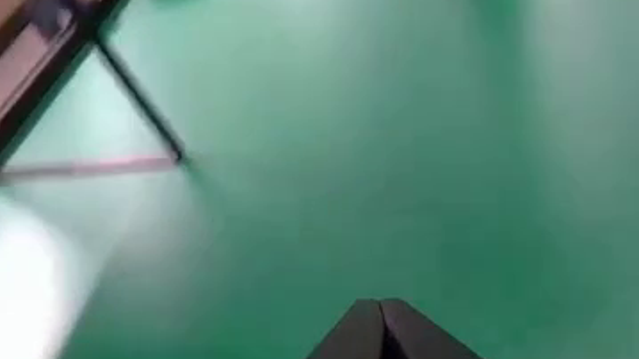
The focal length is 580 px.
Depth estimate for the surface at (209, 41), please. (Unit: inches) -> 19.5
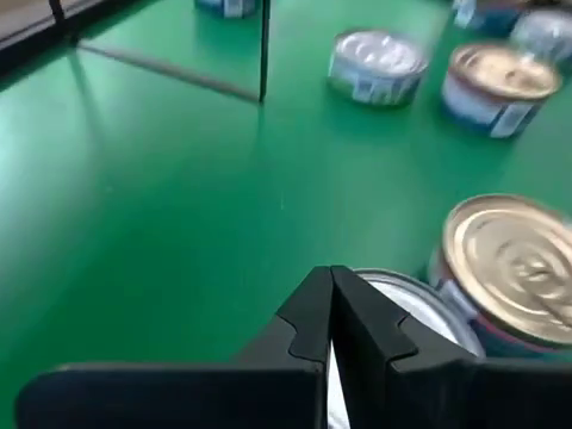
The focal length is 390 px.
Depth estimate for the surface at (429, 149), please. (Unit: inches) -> 11.9
